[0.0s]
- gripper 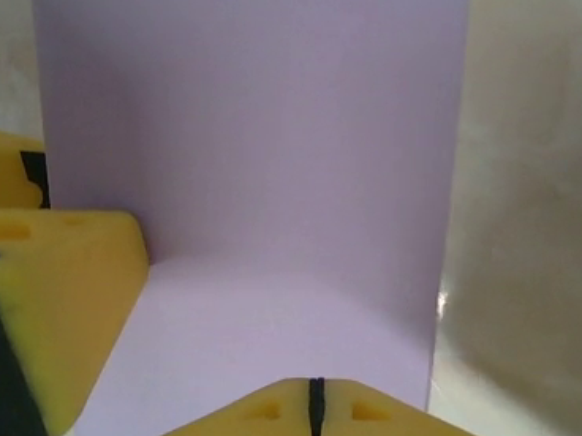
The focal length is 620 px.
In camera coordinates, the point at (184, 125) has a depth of 0.121 m.
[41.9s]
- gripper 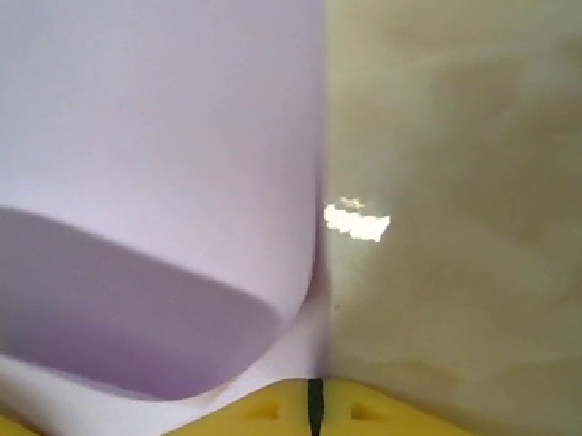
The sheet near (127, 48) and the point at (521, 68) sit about 0.057 m from each other.
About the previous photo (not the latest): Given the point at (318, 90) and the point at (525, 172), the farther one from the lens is the point at (318, 90).
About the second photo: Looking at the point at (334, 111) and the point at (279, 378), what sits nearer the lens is the point at (334, 111).
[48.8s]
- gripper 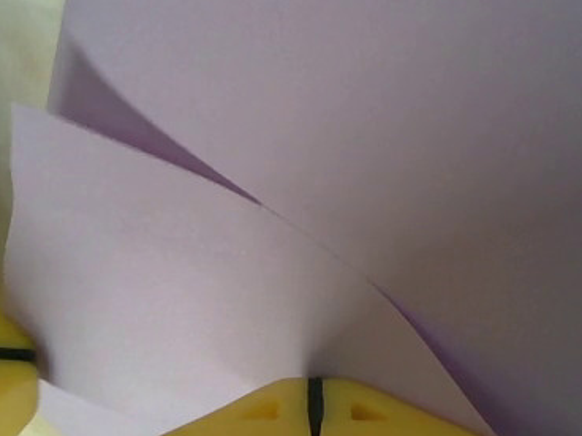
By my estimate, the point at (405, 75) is 0.065 m from the camera.
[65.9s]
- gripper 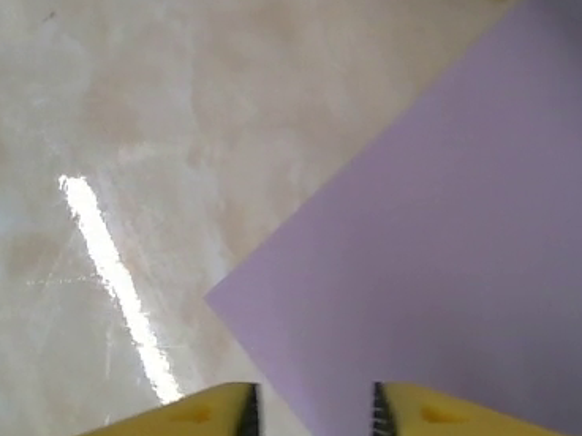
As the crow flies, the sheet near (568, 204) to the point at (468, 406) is 0.089 m.
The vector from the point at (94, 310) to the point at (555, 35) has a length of 0.142 m.
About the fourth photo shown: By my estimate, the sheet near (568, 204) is 0.152 m from the camera.
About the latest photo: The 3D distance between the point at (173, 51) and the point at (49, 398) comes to 0.099 m.
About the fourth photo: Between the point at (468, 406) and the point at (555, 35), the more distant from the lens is the point at (555, 35).
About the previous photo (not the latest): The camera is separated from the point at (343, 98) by 0.071 m.
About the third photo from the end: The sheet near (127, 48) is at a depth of 0.091 m.
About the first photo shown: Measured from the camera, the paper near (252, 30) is 0.111 m away.
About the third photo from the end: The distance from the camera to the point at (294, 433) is 0.075 m.
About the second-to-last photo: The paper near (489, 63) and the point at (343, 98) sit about 0.017 m from each other.
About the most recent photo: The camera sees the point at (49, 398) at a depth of 0.168 m.
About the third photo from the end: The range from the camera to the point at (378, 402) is 0.083 m.
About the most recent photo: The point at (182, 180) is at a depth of 0.168 m.
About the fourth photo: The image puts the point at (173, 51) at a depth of 0.173 m.
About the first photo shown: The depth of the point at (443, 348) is 0.104 m.
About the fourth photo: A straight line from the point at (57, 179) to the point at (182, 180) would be 0.036 m long.
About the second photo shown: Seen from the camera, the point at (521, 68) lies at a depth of 0.059 m.
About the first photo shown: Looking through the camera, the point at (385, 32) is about 0.095 m away.
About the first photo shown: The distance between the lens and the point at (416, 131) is 0.096 m.
